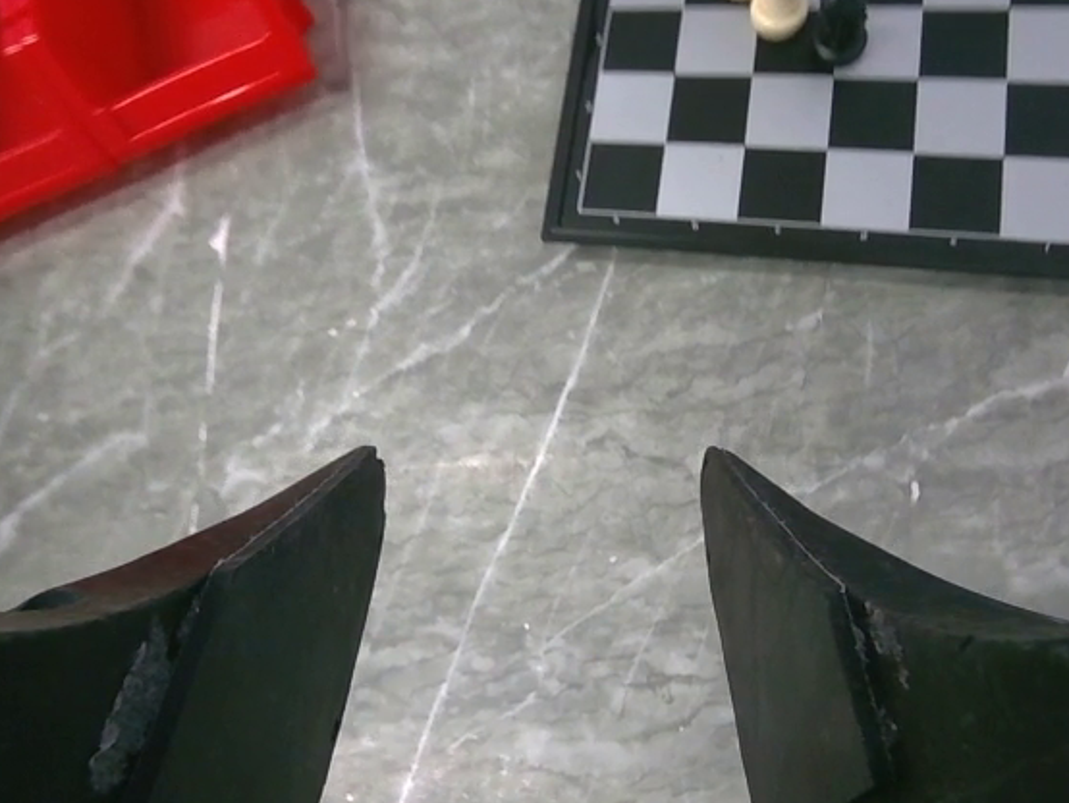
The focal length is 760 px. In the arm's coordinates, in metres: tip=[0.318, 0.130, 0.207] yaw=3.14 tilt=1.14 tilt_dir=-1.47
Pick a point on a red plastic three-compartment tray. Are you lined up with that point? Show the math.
Red plastic three-compartment tray: pixel (101, 37)
Spot straight below the gripper: (662, 522)
Offset right in the picture ≈ -0.287 m
Offset up in the picture ≈ 0.257 m
Picture right, in the arm's axes = (cos(yaw), sin(yaw)) = (cos(3.14), sin(3.14)) = (-1.000, 0.002)
Picture up, in the arm's axes = (-sin(yaw), cos(yaw)) = (-0.002, -1.000)
Move = offset right * picture right + offset up * picture up = -0.287 * (-1.000, 0.002) + 0.257 * (-0.002, -1.000) = (0.286, -0.258) m
Target = tip + move = (0.318, 0.130) + (0.286, -0.258) = (0.604, -0.128) m
Distance to move = sqrt(0.286^2 + (-0.258)^2) = 0.385 m
Lined up (within 0.02 m)? 0.385 >= 0.02, so no
